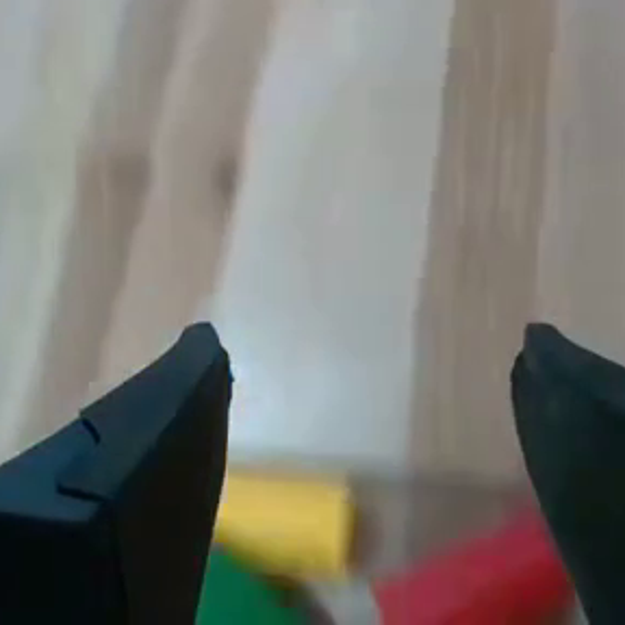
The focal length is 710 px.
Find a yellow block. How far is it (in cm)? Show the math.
Pixel: (287, 521)
Opposite edges: (283, 575), (288, 471)
Size in the image = √((288 - 283)² + (575 - 471)²) = 104 px
Real size ≈ 3.5 cm
Depth = focal length · real size / size in the image = 710 · 3.5 / 104 = 23.9 cm
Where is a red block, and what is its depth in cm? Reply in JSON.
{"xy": [493, 571], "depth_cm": 22.9}
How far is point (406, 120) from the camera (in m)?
0.314
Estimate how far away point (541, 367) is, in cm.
9.3
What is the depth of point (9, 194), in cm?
33.4
